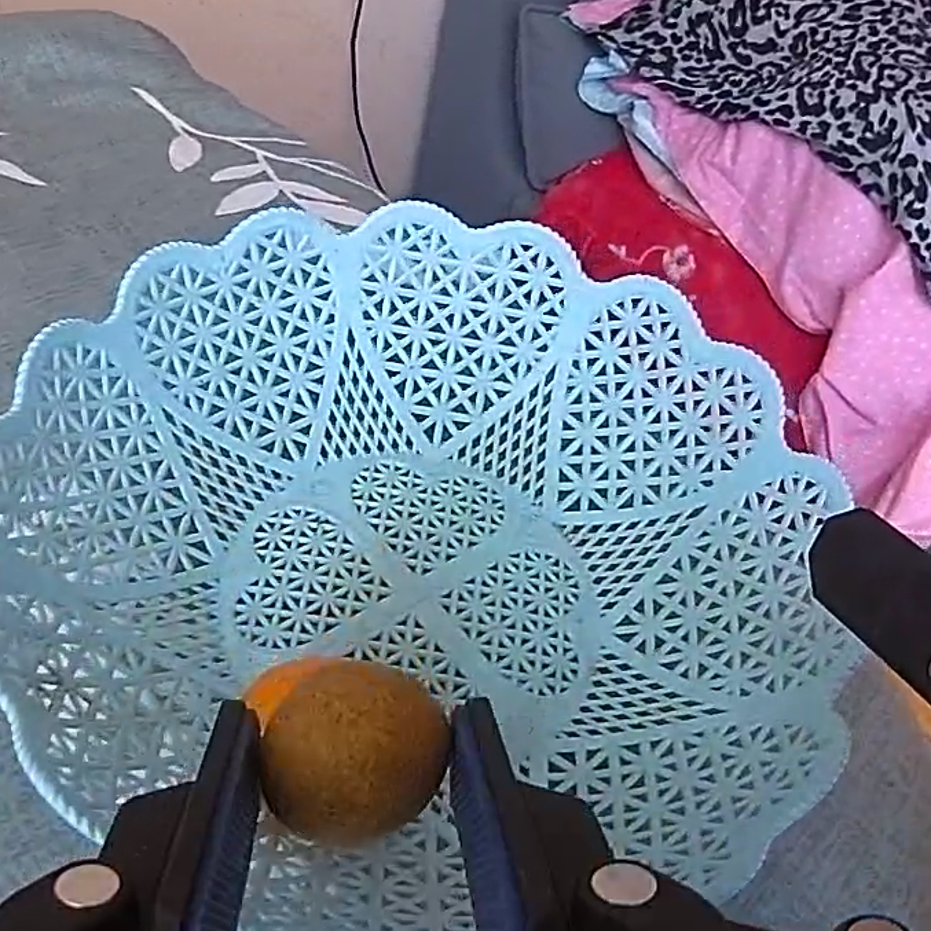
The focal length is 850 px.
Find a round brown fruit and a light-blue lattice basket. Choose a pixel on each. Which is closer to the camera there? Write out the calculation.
Round brown fruit: pixel (359, 740), depth: about 10.7 cm
Light-blue lattice basket: pixel (497, 473), depth: about 26.1 cm
Comparison: 10.7 < 26.1
Closer: round brown fruit
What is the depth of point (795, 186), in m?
1.029
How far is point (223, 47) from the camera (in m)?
1.151
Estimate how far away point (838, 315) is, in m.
1.014
